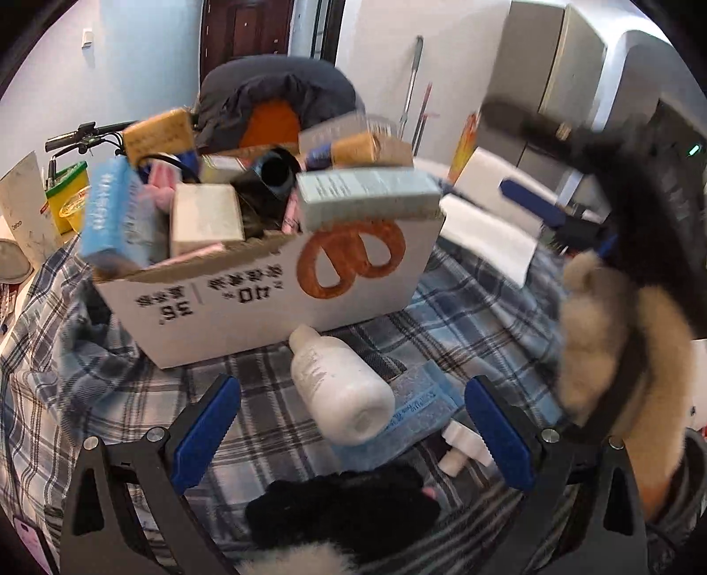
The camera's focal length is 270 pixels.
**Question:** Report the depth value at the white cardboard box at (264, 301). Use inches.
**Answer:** 6.1 inches

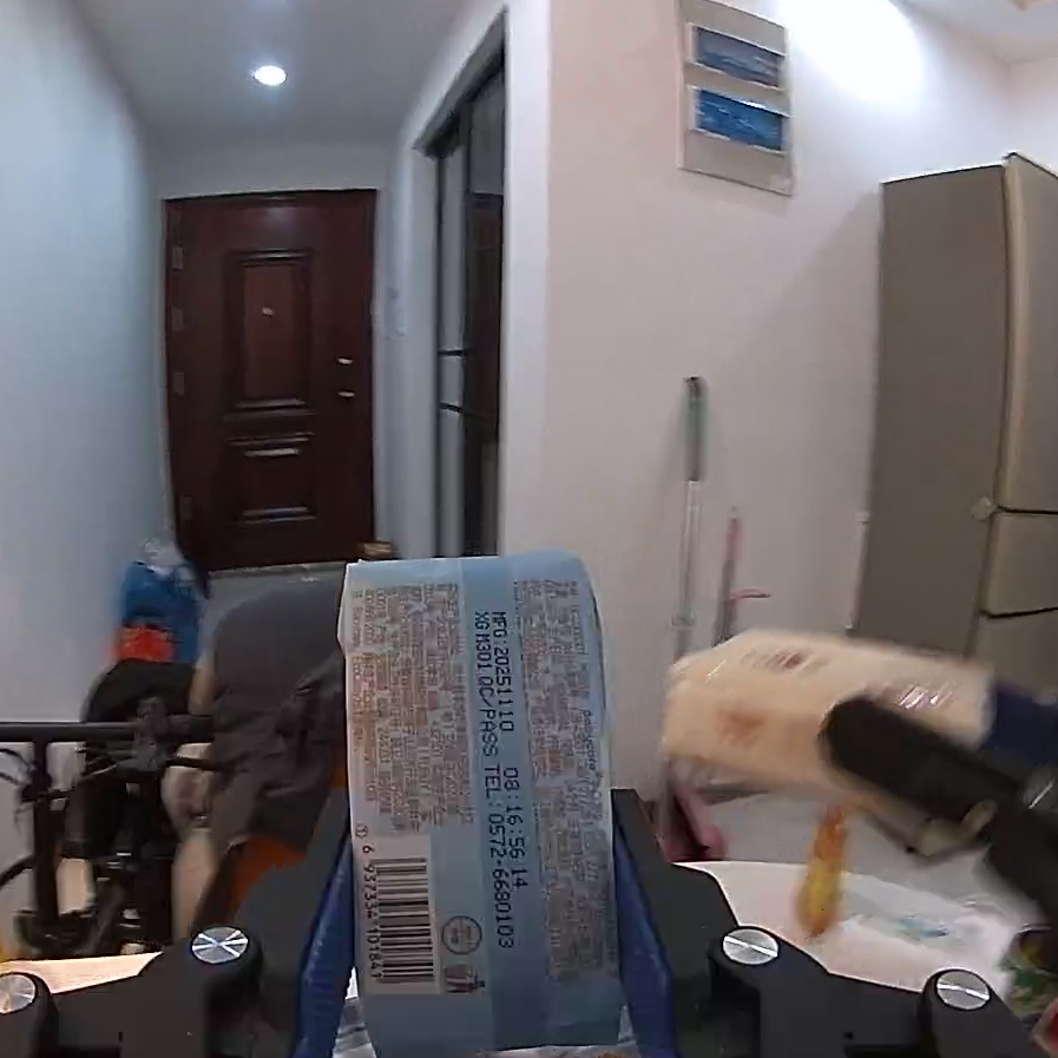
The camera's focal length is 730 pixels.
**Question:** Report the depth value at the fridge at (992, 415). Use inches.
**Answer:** 50.8 inches

